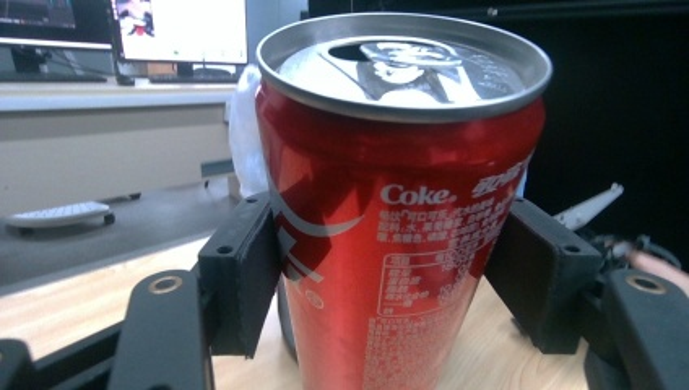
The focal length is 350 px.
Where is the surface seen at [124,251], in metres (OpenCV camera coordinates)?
(-1.010, 0.256, 1.606)

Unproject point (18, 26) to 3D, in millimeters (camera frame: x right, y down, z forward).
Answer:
(-1247, -645, 1345)

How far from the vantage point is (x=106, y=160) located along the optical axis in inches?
52.45

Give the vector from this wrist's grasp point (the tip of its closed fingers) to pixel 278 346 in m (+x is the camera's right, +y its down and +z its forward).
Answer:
(-0.078, 0.150, 0.252)

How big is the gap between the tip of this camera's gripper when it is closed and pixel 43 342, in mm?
422

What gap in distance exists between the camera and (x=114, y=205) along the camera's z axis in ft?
6.693

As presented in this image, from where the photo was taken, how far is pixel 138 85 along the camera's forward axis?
1.448 metres

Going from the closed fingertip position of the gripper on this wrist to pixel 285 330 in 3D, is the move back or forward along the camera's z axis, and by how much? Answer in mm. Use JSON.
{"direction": "forward", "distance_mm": 239}

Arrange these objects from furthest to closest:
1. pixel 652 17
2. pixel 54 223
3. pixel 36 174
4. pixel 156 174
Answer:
pixel 54 223 → pixel 156 174 → pixel 36 174 → pixel 652 17

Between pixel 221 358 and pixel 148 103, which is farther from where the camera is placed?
pixel 148 103

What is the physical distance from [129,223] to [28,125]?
80.2cm

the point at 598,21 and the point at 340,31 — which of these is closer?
the point at 340,31

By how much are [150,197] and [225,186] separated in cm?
47.3

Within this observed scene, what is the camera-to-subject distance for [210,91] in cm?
151.1

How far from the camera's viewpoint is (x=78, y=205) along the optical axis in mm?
1730

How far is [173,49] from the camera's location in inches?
65.43

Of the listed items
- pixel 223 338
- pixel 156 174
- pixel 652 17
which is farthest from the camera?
pixel 156 174

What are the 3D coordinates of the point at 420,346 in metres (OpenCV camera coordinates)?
(0.018, 0.037, 0.085)

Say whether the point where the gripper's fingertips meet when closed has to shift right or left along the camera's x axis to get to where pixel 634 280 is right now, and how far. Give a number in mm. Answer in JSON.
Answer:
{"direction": "right", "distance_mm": 45}

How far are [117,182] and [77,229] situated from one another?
610 millimetres

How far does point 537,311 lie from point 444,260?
0.094 ft

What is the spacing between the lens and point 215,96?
1499mm

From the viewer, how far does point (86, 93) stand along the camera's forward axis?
4.110ft

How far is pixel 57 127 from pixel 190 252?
1.069 m

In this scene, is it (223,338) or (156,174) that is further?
(156,174)

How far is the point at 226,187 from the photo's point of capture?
245.1cm

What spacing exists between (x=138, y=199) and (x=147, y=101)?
40.19 inches
